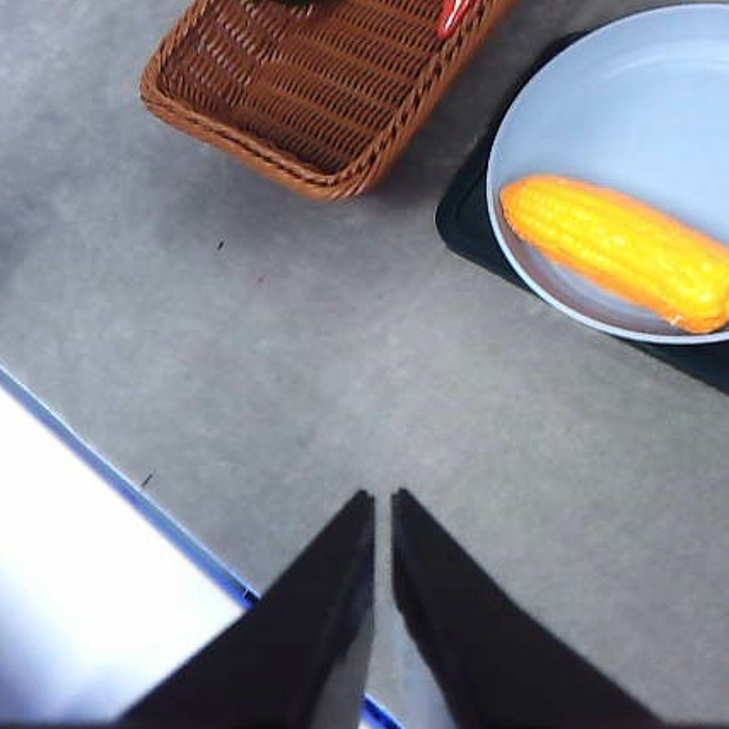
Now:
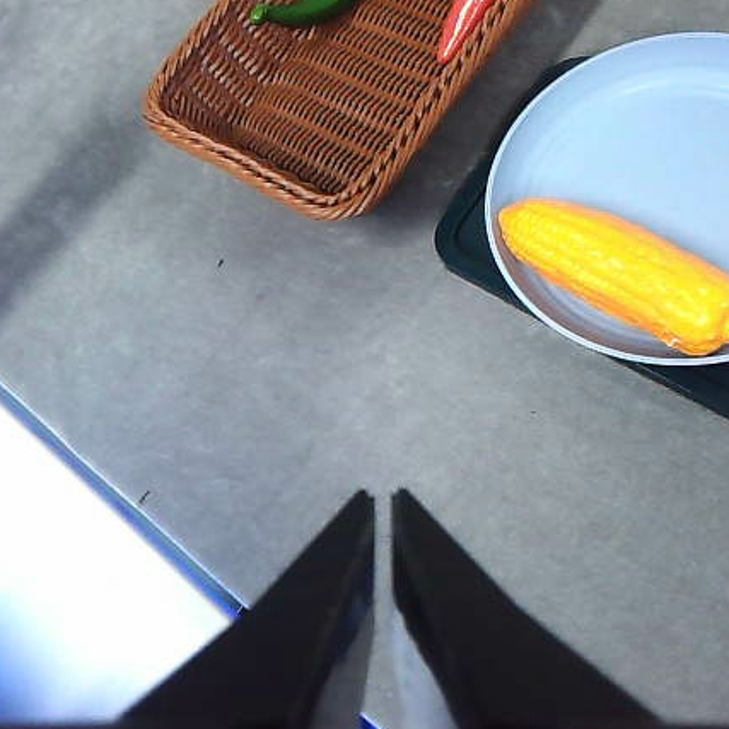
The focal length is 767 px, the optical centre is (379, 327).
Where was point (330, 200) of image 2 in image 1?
[330, 180]
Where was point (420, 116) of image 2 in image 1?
[421, 94]
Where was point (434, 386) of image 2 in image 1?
[435, 367]
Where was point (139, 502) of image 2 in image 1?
[141, 486]
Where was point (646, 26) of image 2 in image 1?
out of view
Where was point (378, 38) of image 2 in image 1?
[377, 14]
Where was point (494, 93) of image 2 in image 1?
[494, 69]
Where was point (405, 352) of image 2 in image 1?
[406, 333]
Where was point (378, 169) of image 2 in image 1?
[378, 148]
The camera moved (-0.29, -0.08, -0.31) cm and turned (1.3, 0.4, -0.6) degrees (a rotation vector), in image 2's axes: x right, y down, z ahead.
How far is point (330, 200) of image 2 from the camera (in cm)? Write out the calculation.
Same point in image 1: (330, 180)
Lens distortion: small
Corrected for the turn = (330, 180) rotated by (-1.3, -0.4, 0.6) degrees = (326, 197)
Disparity in x = 326 − 330 = -4 px, too small to triangulate
Depth by eye ≈ 43.1 cm
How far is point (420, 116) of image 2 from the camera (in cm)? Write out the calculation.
Same point in image 1: (421, 94)
Lens distortion: small
Corrected for the turn = (421, 94) rotated by (-1.3, -0.4, 0.6) degrees = (418, 113)
Disparity in y = 113 − 116 = -3 px, too small to triangulate
Depth by eye ≈ 43.5 cm
